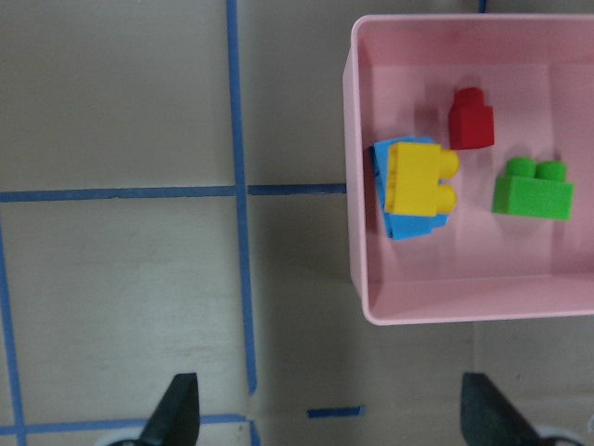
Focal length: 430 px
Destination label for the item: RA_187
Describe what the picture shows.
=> A pink box holding red, yellow, blue and green toy blocks sits on a grey surface marked with blue lines, with two dark gripper fingertips at the bottom edge.
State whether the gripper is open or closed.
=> Open
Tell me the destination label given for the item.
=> The destination label is RA_187.
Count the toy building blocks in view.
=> Four blocks
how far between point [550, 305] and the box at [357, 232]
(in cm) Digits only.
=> 17.6
